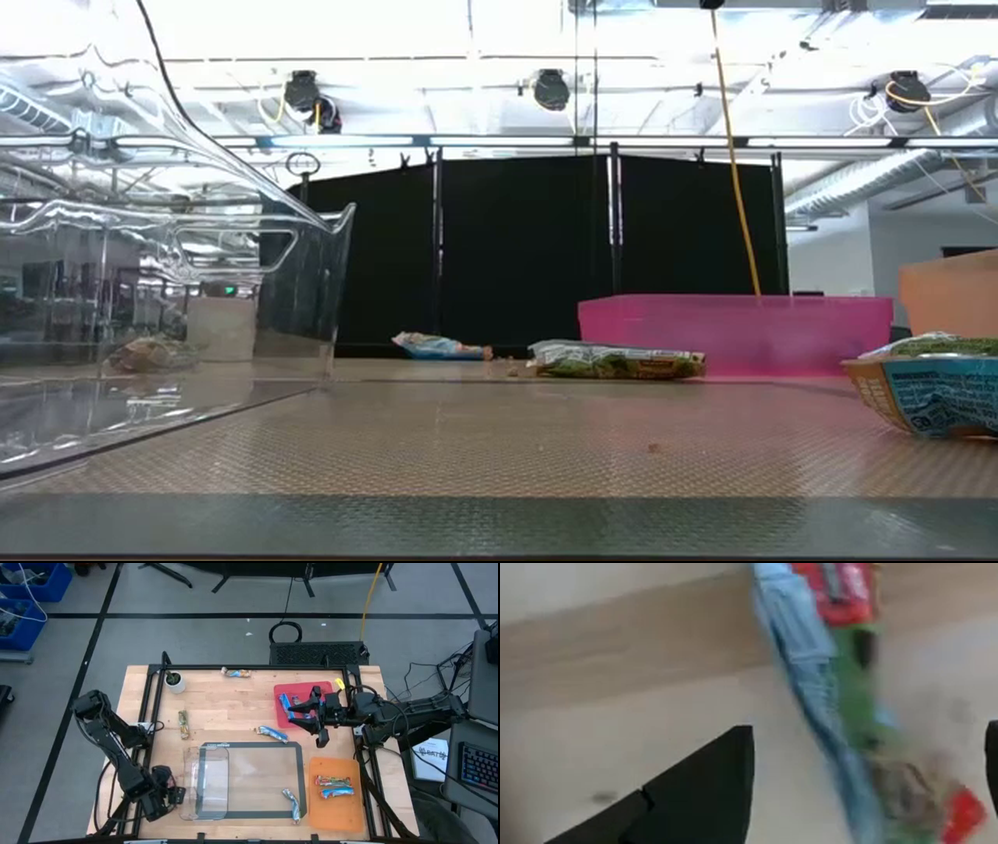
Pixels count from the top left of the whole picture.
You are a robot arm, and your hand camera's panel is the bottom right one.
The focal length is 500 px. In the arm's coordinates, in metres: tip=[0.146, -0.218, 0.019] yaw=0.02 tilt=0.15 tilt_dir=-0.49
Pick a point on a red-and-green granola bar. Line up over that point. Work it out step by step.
Red-and-green granola bar: pixel (809, 568)
Spot straight below the gripper: (859, 716)
Gap right in the image ≈ -0.010 m
Gap up in the image ≈ 0.034 m
Image right, in the arm's axes = (cos(yaw), sin(yaw)) = (cos(0.02), sin(0.02)) = (1.000, 0.020)
Image up, in the arm's axes = (-sin(yaw), cos(yaw)) = (-0.020, 1.000)
Move = gap right × image right + gap up × image up = -0.010 × (1.000, 0.020) + 0.034 × (-0.020, 1.000) = (-0.011, 0.034) m
Goal = tip + move = (0.146, -0.218) + (-0.011, 0.034) = (0.135, -0.184) m
Distance to move = √((-0.011)² + 0.034²) = 0.036 m
Lined up before moving (within 0.02 m)? 0.036 ≥ 0.02, so no
